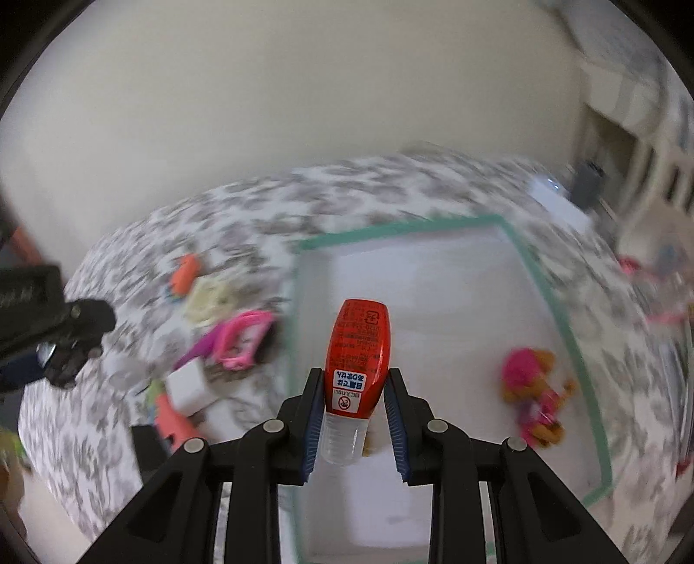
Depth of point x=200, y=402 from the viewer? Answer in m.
0.201 m
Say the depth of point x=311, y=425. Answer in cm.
8.5 cm
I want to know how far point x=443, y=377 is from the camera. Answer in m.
0.197 m
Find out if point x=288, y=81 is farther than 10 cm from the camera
yes
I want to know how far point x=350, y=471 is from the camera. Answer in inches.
6.5 in
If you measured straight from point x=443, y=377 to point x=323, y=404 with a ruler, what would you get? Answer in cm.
12.3 cm
